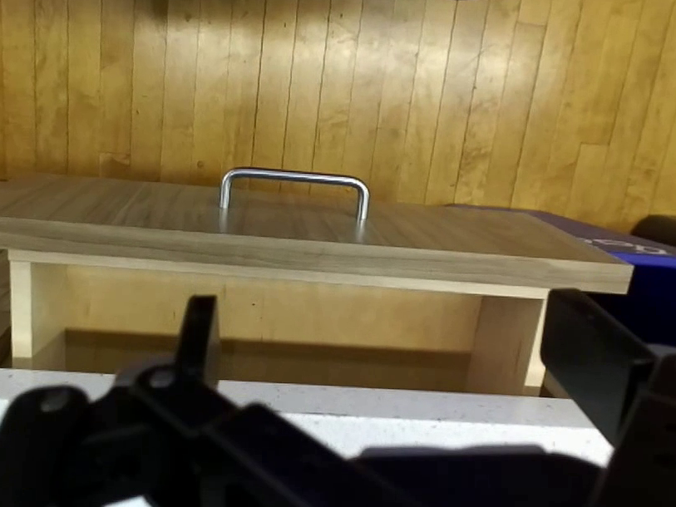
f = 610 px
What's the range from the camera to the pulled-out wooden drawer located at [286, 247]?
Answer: 14.9 in or so.
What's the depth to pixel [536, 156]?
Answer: 48.2 in.
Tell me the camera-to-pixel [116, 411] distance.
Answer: 4.4 in from the camera.
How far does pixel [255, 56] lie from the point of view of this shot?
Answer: 43.1 in.
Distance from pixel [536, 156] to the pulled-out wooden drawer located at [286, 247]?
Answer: 37.7 in or so.
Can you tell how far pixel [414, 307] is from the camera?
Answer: 20.7 in from the camera.
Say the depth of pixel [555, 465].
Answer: Approximately 3.9 in.
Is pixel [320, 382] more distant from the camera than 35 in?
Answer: no
